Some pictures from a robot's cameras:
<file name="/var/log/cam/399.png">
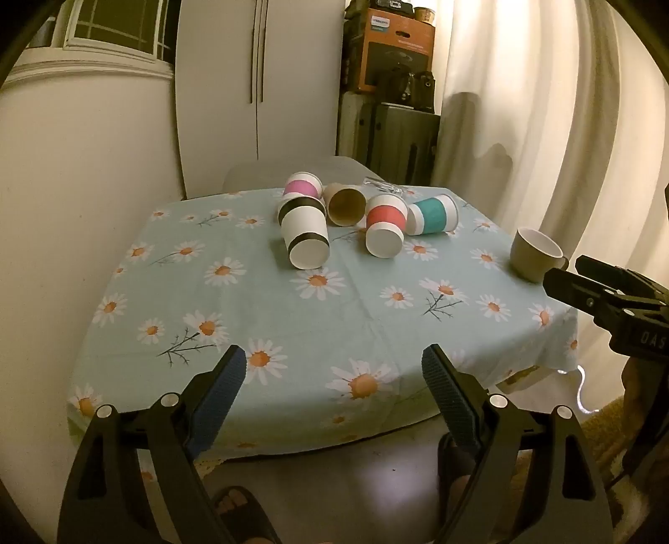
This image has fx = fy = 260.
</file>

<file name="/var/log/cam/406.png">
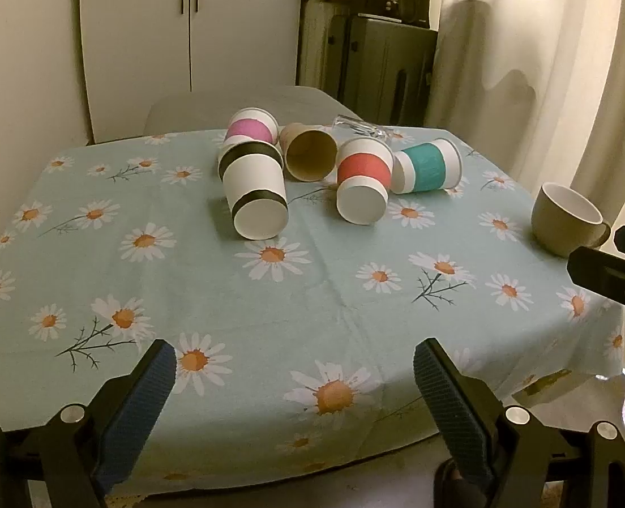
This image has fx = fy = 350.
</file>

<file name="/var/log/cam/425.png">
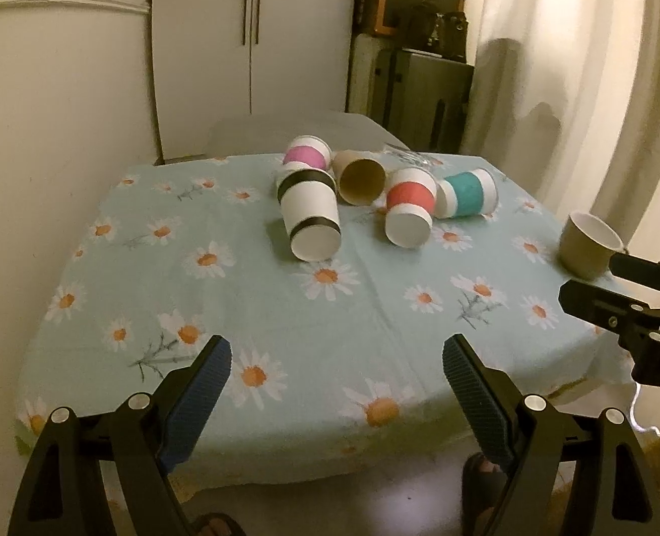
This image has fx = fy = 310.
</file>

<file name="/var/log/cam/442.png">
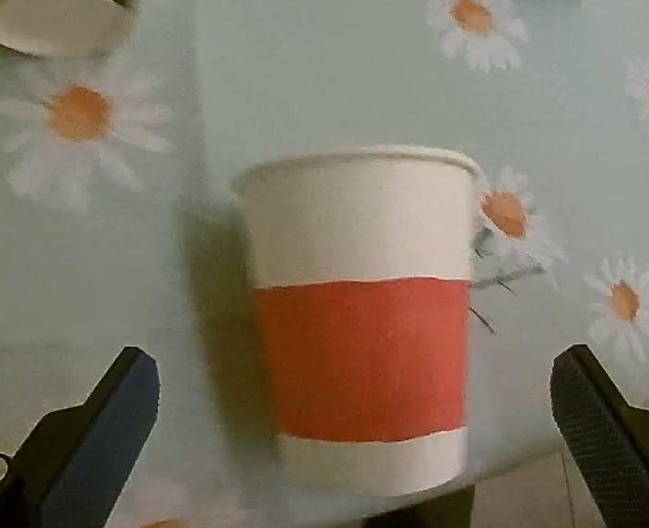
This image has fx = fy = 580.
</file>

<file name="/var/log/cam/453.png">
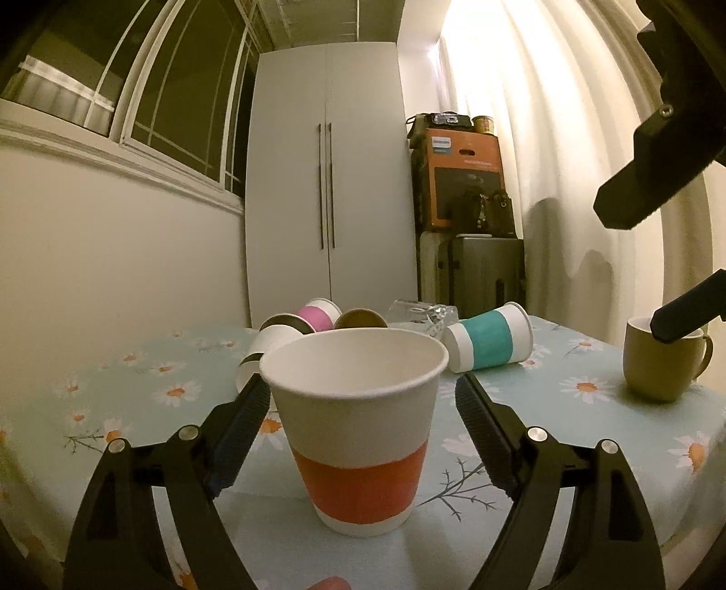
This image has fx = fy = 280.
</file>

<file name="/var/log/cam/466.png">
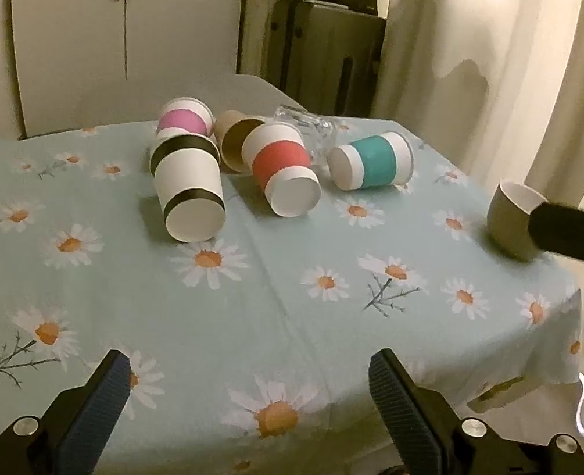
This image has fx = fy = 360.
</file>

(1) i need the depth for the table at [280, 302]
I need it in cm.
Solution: 28.0 cm.
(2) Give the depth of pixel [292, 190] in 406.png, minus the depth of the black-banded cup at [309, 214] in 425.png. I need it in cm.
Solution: 11.7 cm.
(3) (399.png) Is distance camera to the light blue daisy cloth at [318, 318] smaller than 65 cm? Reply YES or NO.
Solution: YES.
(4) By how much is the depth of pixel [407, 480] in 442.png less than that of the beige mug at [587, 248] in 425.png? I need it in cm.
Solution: 16.2 cm.
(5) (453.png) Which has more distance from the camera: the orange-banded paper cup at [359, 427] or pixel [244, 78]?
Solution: Pixel [244, 78].
